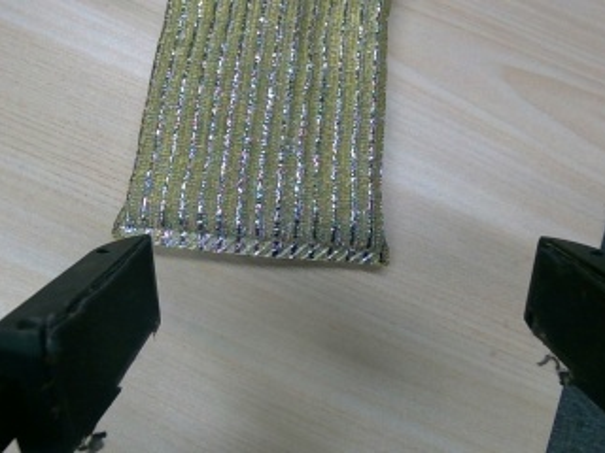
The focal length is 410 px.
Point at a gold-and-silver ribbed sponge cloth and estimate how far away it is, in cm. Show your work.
Location: (258, 174)
Edge pixels: (141, 130), (381, 132)
Span in pixels = √((381 − 141)² + (132 − 130)²) = 240 px
Real span ≈ 9.1 cm
Distance from the camera = focal length × real span / span in pixels = 410 × 9.1 / 240 = 15.5 cm
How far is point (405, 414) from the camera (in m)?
0.140
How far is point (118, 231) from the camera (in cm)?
14.6
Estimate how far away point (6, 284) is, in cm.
14.1
